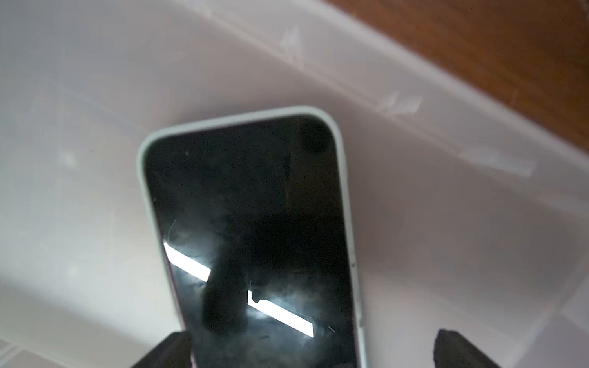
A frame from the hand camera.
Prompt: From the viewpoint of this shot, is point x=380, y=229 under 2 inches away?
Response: Nope.

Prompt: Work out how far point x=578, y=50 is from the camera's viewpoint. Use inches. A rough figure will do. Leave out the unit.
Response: 4

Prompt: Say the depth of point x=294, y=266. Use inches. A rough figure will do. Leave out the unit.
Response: 4

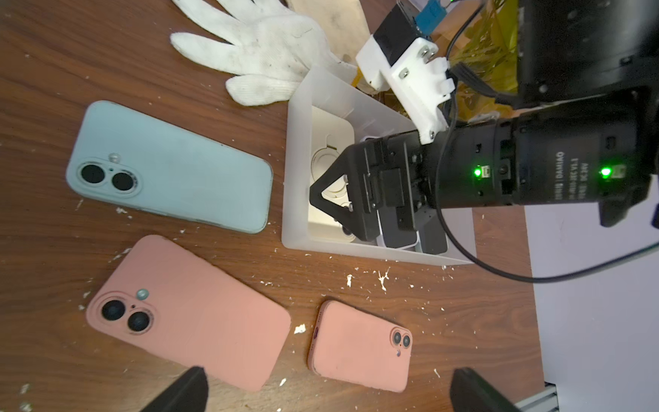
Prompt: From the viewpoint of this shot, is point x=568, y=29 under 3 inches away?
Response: Nope.

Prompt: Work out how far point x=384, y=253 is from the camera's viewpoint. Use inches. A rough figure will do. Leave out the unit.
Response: 12

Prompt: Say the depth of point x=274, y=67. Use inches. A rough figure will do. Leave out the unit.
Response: 12

